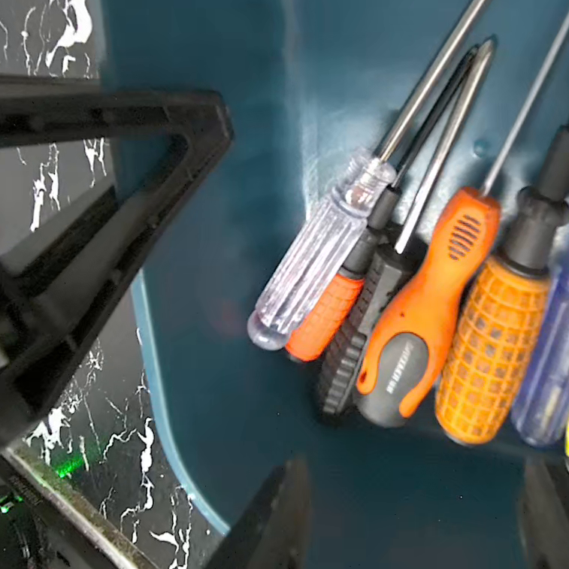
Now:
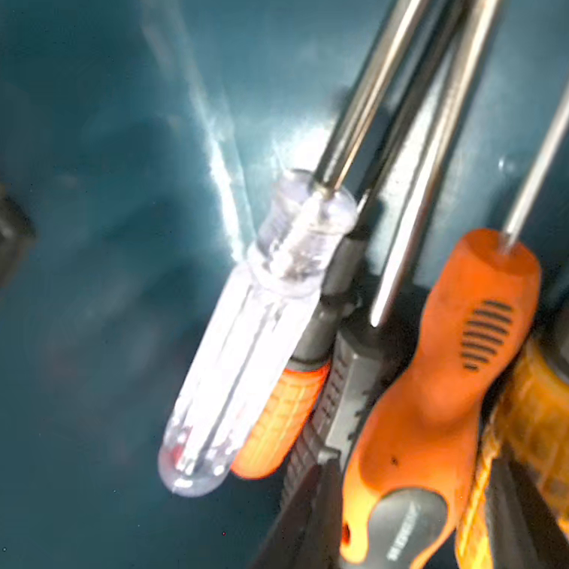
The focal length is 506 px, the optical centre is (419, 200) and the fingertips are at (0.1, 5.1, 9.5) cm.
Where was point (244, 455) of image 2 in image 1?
[301, 336]
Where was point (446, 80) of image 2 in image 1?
[453, 109]
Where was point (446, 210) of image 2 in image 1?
[445, 186]
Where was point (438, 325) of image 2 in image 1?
[436, 241]
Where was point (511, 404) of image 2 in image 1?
[477, 296]
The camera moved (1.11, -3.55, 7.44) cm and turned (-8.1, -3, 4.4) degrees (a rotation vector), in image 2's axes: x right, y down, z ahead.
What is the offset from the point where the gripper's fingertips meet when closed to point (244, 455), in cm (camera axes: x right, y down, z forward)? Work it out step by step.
Match in image 1: (301, 336)
Lens distortion: small
Without the rotation = (301, 336) rotated by (8.1, 3, -4.4) degrees = (339, 268)
Parallax in y = 268 - 455 = -187 px
Pixels from centre = 268 - 200 = 68 px
Depth = (focal length * move down - pixels from centre * move ahead) / parallax = (506 * (-3.55) - 68 * 7.44) / (-187) = (-1796.3 - 505.92) / (-187) = -2302.22 / (-187) = 12.3 cm
Right of the camera ~ -4.3 cm
Down from the camera ~ 5.8 cm
From the fingertips = (right, down, depth) - fingertips = (-4.3, 5.8, 12.3) - (0.1, 5.1, 9.5) = (-4.4, 0.7, 2.8) cm
Between the fingers? no
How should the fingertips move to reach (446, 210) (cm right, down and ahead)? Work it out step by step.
Match in image 1: (445, 186)
Lens distortion: small
Without the rotation = (445, 186) rotated by (8.1, 3, -4.4) degrees = (468, 110)
Parallax in y = 110 - 210 = -100 px
Pixels from centre = 110 - 200 = -90 px
Depth = (focal length * move down - pixels from centre * move ahead) / parallax = (506 * (-3.55) - (-90) * 7.44) / (-100) = (-1796.3 - (-669.6)) / (-100) = -1126.7 / (-100) = 11.3 cm
Right of the camera = (x - centre x) * depth / focal length = (446 - 419) * 11.3 / 506 = 0.6 cm
Down from the camera = (y - centre y) * depth / focal length = (210 - 200) * 11.3 / 506 = 0.2 cm
From the fingertips = (right, down, depth) - fingertips = (0.6, 0.2, 11.3) - (0.1, 5.1, 9.5) = (0.5, -4.9, 1.8) cm
Between the fingers? no
